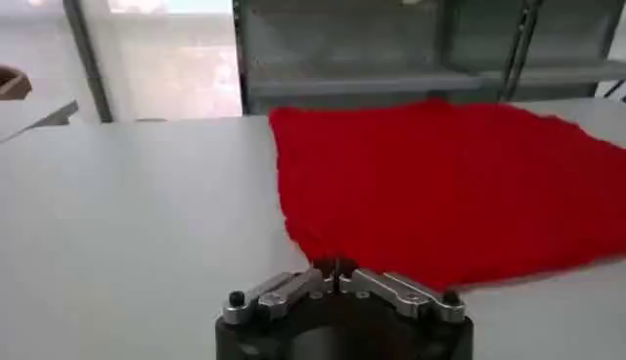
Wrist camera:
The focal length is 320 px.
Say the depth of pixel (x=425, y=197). 1.2 feet.
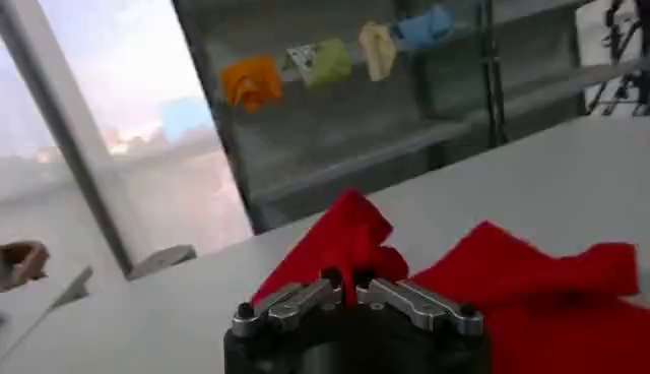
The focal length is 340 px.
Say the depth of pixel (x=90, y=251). 5.4 feet.
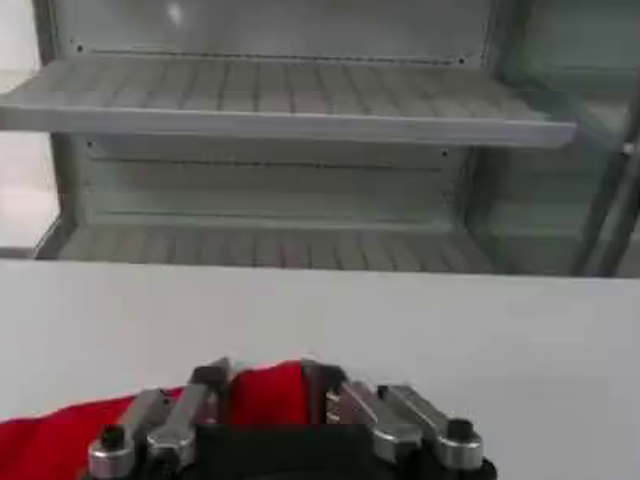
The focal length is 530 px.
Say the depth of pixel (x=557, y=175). 3.0 feet.
